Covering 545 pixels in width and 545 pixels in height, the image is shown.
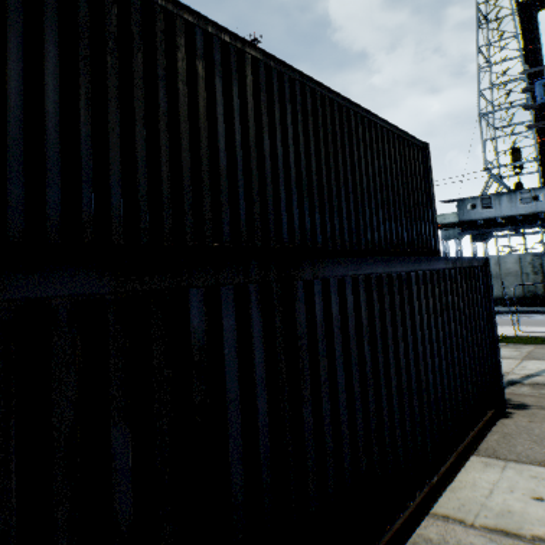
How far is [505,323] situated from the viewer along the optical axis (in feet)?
78.8

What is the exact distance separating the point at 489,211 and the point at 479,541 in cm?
3356

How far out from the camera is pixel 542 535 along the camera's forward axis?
5180 millimetres

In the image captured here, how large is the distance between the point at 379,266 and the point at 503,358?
1115 cm

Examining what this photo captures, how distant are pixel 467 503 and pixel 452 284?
306cm

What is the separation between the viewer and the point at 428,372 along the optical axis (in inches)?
248

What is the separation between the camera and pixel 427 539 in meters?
5.23

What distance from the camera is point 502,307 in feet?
99.9

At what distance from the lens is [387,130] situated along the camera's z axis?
9.57 metres

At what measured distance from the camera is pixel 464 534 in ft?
17.4

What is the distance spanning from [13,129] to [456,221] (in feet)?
120

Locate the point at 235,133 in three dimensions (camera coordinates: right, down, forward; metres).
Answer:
(-0.45, -1.77, 5.60)

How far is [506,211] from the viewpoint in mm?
33882

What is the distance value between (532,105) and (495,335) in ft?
32.4

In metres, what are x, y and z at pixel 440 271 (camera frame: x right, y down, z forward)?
(2.55, -0.06, 7.02)

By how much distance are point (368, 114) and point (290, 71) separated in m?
2.68

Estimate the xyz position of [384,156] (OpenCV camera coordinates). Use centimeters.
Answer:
(233, -246, 936)

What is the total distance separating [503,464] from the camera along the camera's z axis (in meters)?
6.95
